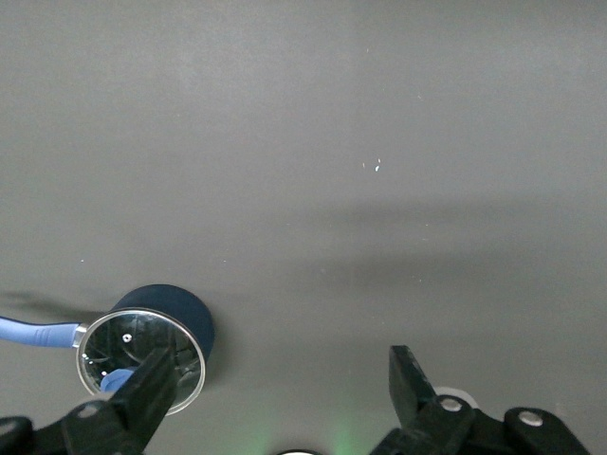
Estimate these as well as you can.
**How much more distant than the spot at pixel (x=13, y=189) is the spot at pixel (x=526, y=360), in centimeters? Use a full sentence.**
Relative to the camera, the spot at pixel (x=526, y=360) is deeper than the spot at pixel (x=13, y=189) by 9.2 centimeters.

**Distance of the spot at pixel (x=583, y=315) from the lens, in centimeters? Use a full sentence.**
Judging by eye, the spot at pixel (x=583, y=315) is 57.3 centimeters from the camera.

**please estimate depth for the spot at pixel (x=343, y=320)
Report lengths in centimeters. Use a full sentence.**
From the lens, the spot at pixel (x=343, y=320) is about 57.2 centimeters away.

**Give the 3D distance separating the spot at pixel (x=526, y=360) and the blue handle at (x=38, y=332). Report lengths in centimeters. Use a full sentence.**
A string stretched from the spot at pixel (x=526, y=360) to the blue handle at (x=38, y=332) would measure 72.9 centimeters.

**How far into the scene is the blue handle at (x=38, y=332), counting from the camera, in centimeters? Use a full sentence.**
The blue handle at (x=38, y=332) appears at a camera distance of 48.0 centimeters.

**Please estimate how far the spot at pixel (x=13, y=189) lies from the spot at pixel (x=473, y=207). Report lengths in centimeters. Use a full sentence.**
The vector from the spot at pixel (x=13, y=189) to the spot at pixel (x=473, y=207) has a length of 64.4 centimeters.

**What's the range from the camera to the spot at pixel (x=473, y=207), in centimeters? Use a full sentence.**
Judging by eye, the spot at pixel (x=473, y=207) is 52.0 centimeters from the camera.

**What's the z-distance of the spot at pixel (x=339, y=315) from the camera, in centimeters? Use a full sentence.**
The distance between the camera and the spot at pixel (x=339, y=315) comes out to 56.8 centimeters.

